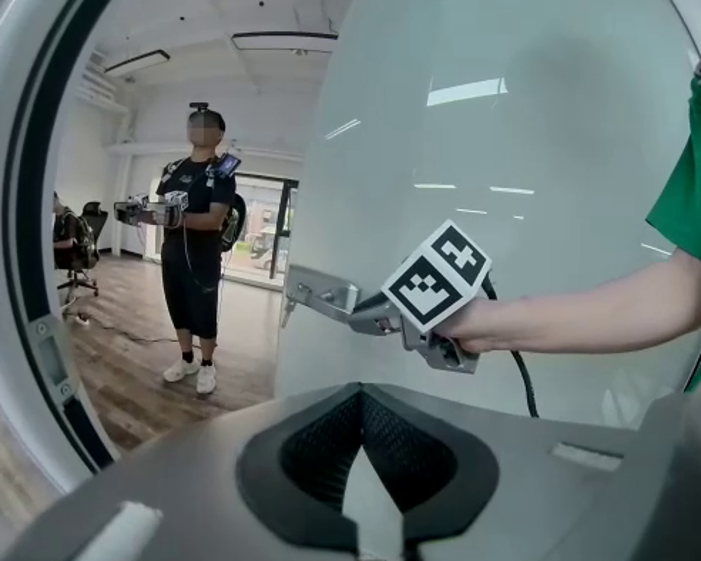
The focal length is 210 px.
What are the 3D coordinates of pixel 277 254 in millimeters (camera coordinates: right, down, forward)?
(-1269, -455, 3630)

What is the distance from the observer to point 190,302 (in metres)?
1.122

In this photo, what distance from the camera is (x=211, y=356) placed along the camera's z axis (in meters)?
1.305

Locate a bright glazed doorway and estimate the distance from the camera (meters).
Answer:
(264, 225), 3.530 meters

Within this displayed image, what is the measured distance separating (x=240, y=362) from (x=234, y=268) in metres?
2.576

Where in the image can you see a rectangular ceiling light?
(282,40)

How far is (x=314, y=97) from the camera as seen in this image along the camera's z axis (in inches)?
105.81

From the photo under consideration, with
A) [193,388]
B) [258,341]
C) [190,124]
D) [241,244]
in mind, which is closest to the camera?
[190,124]

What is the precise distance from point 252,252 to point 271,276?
541 millimetres

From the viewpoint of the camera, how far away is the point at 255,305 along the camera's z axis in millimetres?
2738

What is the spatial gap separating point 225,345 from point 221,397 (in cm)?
65.0

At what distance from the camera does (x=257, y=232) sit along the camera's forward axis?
11.689 ft

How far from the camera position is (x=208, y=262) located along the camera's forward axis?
110.0 cm

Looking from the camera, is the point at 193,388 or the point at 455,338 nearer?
the point at 455,338

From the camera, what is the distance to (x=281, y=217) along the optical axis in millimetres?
3488

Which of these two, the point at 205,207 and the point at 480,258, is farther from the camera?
the point at 205,207

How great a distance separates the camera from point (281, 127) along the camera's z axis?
2790mm

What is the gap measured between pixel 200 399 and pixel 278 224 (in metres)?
2.939

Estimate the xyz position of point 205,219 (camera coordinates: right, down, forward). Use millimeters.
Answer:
(-767, -319, 1011)
